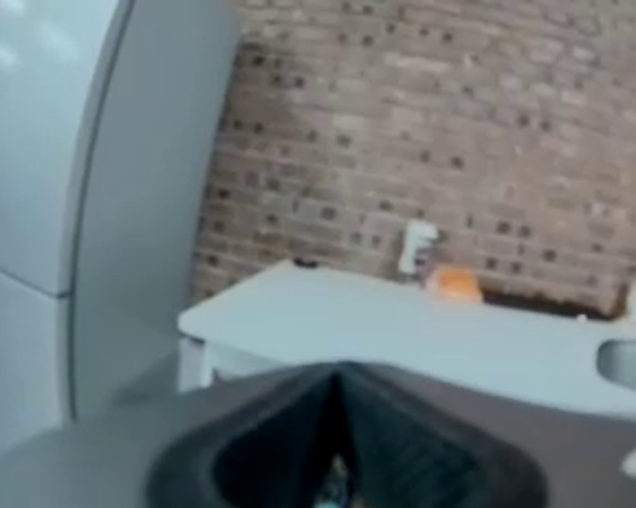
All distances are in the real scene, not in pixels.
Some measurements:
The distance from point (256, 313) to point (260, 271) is 51 centimeters.
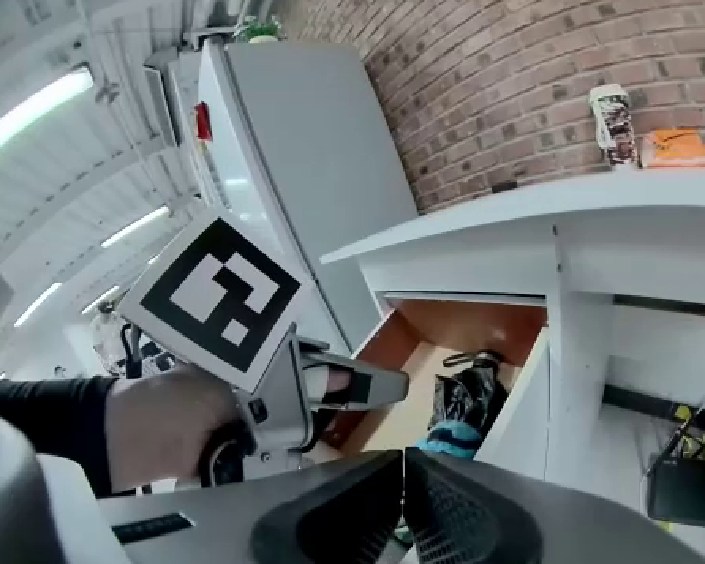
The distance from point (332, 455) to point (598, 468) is 75 centimeters.
